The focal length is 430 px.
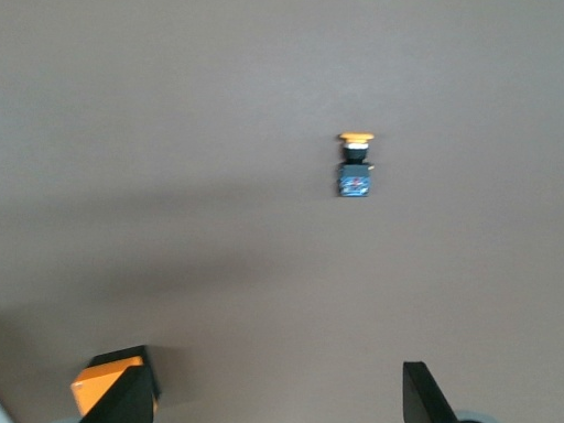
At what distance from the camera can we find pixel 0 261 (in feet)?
1.792

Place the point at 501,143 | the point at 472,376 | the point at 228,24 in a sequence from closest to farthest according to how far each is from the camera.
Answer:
the point at 228,24 → the point at 501,143 → the point at 472,376

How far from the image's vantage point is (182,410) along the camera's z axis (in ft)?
1.943

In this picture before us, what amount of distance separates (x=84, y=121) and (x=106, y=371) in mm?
301

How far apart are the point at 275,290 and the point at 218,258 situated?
0.086 meters

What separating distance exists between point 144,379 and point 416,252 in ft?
1.564

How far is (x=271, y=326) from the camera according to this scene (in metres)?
0.575

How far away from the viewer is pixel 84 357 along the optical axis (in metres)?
0.572

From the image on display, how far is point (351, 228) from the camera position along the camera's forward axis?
0.554m

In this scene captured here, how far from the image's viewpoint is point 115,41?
0.505 metres

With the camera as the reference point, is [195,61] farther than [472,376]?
No

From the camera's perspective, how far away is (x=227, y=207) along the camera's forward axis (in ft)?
1.784

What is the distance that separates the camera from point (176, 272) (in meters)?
0.557

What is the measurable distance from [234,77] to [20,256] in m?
0.347

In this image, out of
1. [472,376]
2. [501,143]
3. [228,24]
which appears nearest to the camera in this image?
[228,24]

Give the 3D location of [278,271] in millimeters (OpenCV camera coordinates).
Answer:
(-5, 79, 561)

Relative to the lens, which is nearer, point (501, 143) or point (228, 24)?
point (228, 24)

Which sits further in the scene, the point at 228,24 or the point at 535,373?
the point at 535,373

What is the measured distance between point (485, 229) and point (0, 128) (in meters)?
0.620

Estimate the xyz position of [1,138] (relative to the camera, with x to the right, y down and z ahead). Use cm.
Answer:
(-33.2, -8.7, 52.1)

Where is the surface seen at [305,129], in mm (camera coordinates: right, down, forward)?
(30, -102, 529)

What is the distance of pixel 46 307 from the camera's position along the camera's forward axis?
0.559 metres

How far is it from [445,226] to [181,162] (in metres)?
0.352
